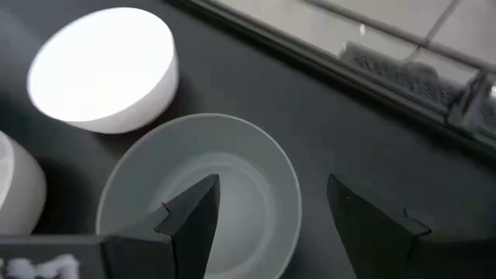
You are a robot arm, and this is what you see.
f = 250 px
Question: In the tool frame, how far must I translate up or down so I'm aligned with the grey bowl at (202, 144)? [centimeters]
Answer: The gripper should go 3.9 cm down.

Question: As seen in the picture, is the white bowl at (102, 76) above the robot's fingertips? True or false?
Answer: True.

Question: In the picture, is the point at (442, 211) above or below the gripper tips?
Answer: The point at (442, 211) appears below the gripper tips in the picture.

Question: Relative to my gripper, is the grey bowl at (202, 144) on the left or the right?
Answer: Left, I think.

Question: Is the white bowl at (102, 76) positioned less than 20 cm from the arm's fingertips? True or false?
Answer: false

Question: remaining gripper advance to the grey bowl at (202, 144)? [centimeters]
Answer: About 14.6 cm, forward only.

